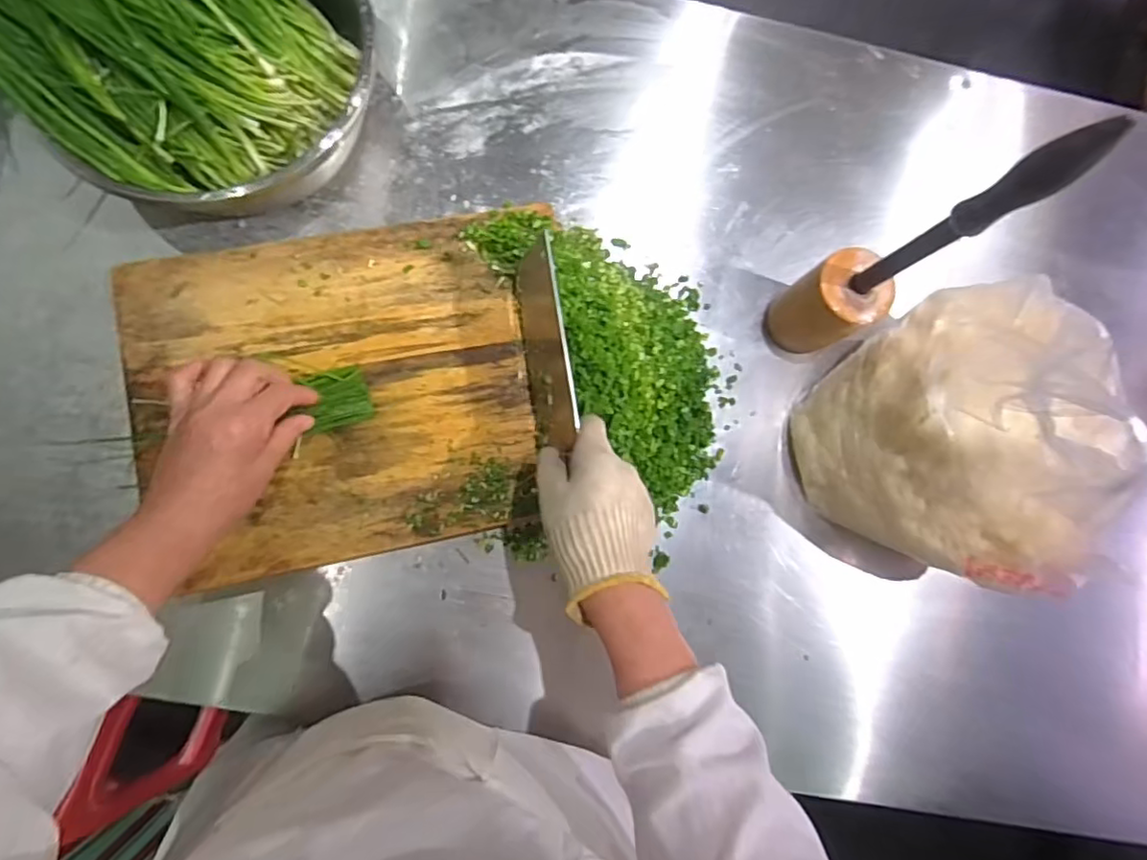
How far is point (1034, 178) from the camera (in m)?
0.454
